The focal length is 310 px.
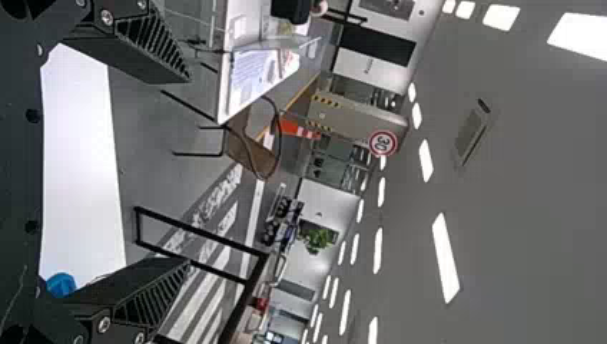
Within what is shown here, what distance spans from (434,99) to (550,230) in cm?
460.4

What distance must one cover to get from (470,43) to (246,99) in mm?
5378

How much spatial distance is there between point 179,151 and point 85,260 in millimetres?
1924

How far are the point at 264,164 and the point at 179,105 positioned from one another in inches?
28.51

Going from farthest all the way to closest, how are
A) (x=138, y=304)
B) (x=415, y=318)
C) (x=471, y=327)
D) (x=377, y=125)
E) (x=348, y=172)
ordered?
(x=348, y=172)
(x=377, y=125)
(x=415, y=318)
(x=471, y=327)
(x=138, y=304)

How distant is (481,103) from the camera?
12.606 feet

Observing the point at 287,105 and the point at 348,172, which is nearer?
the point at 287,105

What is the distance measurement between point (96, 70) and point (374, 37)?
30.897ft

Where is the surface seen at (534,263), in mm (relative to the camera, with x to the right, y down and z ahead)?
(1694, 677, 2251)

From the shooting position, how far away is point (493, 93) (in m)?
3.803

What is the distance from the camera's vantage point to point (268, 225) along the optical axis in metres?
8.777

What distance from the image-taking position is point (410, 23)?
8.455 metres

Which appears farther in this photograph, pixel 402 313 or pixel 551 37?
pixel 402 313

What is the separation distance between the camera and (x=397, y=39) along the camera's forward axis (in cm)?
870.5

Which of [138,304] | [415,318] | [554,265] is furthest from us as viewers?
[415,318]

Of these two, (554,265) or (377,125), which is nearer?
(554,265)

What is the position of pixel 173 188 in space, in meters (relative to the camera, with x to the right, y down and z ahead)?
(-1.054, 0.143, 2.510)

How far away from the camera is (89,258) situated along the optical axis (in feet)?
1.958

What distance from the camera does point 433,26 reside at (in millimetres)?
8339

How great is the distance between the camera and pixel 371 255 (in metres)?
7.059

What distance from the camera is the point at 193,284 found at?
377.3 cm

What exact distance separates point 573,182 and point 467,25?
15.570 ft

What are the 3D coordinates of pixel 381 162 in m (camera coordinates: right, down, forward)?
(2.455, -0.258, 9.810)
